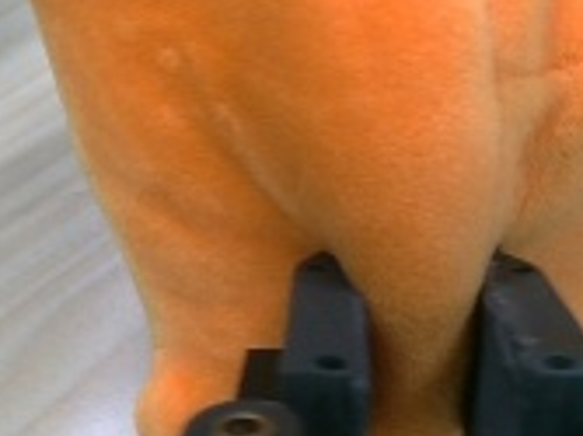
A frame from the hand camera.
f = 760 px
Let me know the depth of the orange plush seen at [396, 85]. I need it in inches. 3.6
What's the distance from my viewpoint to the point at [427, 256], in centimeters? 8.4
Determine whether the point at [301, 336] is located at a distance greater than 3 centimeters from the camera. Yes.
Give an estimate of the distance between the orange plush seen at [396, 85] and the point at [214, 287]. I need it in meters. 0.036
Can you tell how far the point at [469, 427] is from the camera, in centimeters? 9.3
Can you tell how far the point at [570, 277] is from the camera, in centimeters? 10.4
